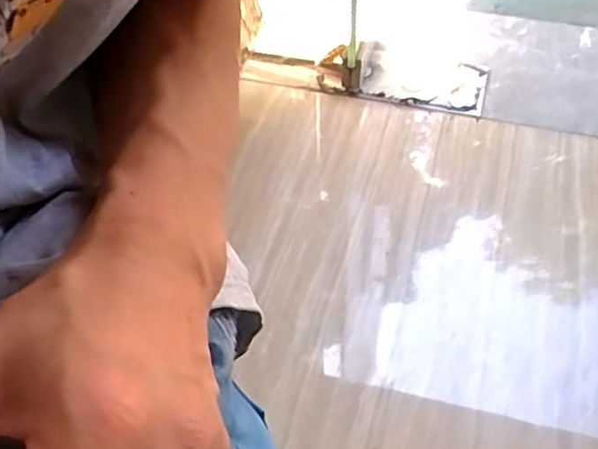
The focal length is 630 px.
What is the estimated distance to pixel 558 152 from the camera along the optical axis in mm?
873

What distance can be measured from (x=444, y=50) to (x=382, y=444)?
703mm

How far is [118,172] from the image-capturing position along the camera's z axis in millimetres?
249

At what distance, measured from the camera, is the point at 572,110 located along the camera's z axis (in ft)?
3.190

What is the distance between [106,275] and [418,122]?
0.775 metres

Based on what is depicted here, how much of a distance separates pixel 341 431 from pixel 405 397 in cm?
7.6

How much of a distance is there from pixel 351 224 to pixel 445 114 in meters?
0.253

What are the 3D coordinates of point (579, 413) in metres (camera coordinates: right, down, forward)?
(0.281, 0.190, 0.599)

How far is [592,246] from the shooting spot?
0.754 metres

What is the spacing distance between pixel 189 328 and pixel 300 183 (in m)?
0.646

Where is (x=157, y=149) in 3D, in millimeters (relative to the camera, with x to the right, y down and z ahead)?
(-55, -29, 258)

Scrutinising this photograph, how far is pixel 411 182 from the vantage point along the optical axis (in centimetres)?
86.3

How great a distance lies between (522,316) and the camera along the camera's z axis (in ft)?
2.272

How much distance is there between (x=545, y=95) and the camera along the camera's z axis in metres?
1.001

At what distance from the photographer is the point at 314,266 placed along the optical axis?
0.743m

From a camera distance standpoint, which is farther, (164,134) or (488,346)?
(488,346)

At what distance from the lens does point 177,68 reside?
29.8cm

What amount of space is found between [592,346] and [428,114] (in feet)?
1.384

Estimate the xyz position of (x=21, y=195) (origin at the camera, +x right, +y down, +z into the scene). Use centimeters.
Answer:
(-11.5, -1.1, 27.3)
